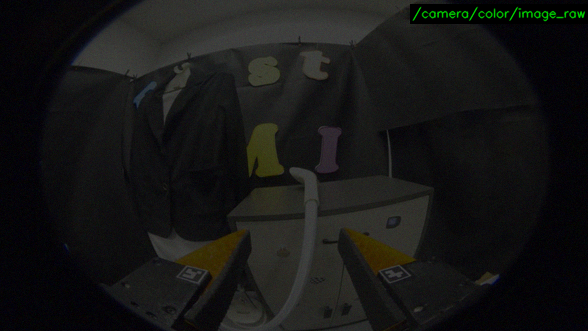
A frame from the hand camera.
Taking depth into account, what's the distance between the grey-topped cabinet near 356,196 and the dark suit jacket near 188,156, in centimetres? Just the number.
47
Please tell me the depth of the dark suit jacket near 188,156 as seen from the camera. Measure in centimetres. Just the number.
42
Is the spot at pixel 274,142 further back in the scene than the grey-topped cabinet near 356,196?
Yes
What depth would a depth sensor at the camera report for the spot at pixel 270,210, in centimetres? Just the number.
37
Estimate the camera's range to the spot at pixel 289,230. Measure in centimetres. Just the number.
35
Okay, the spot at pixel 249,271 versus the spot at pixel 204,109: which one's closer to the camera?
spot at pixel 249,271
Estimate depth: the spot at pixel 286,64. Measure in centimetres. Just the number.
89
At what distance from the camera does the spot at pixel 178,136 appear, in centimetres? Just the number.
42
